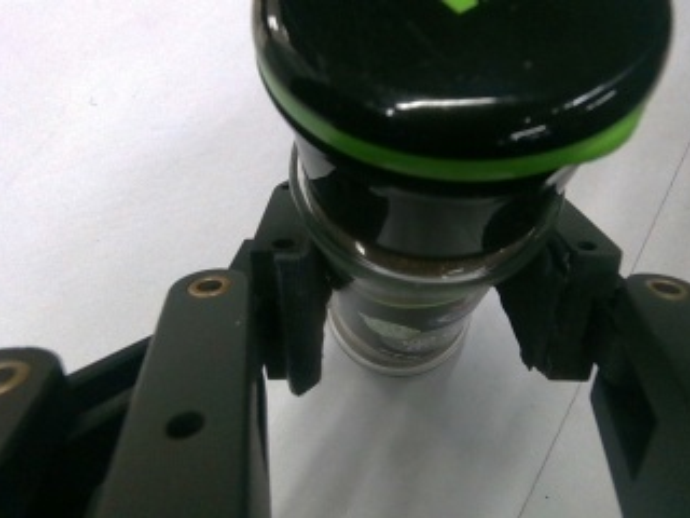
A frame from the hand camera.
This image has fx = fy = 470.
Q: What's the z-distance of the spot at pixel (628,318) from the camera?
A: 6.1 centimetres
Q: What's the z-distance of the spot at pixel (341,236) from the camera?
A: 6.4 centimetres
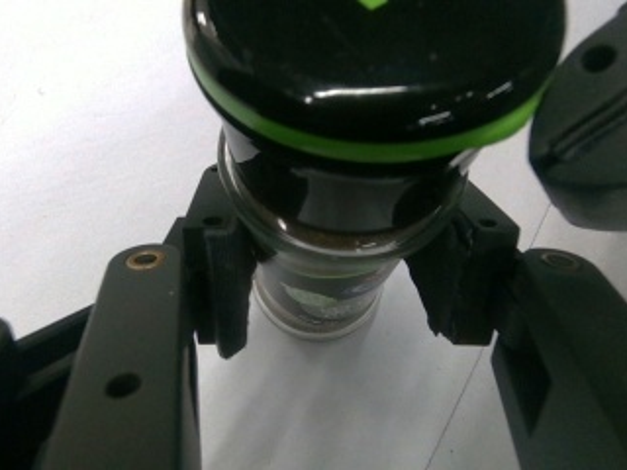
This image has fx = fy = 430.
Q: What's the z-distance of the spot at pixel (500,26) from the camera?
A: 3.6 centimetres
Q: What's the z-distance of the spot at pixel (279,185) from the camera?
A: 4.8 centimetres
